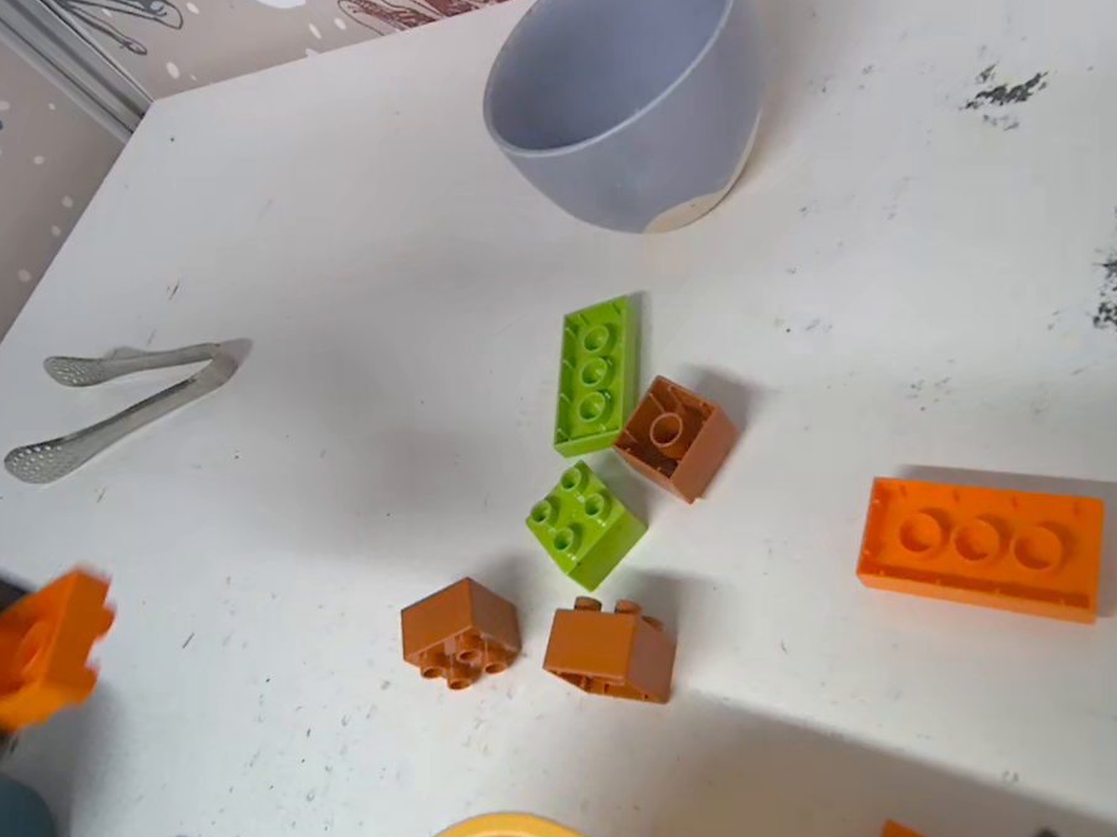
The grey-lavender cup vs the brown block at (675, 441): which is smaller in real life? -> The brown block
Regarding the picture, is the grey-lavender cup down or up from the brown block at (675, 441)? -> Up
With respect to the camera, is the grey-lavender cup moved farther or closer when it's brought to the small brown lego at (609, 653)? -> Closer
If someone slid the small brown lego at (609, 653) over to the grey-lavender cup, would it travel up or down in the frame? -> Up
